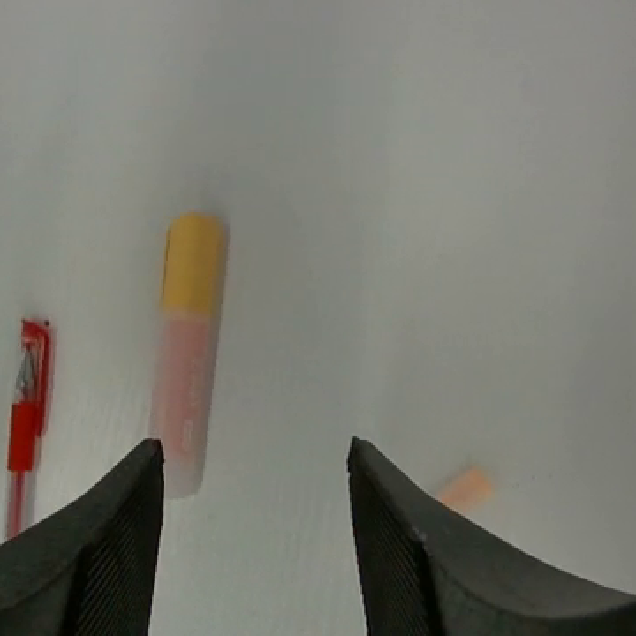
To bring the orange cap located at 193,265 to the small orange scrap located at 463,488, is the motion to the right or to the left in the image?
[A] right
[B] left
[A]
Considering only the vertical axis of the image, is the small orange scrap located at 463,488 down or up from the orange cap located at 193,265?
[A] down
[B] up
[A]
Is the width of the orange cap located at 193,265 shorter than 0.04m?
[A] Yes
[B] No
[A]
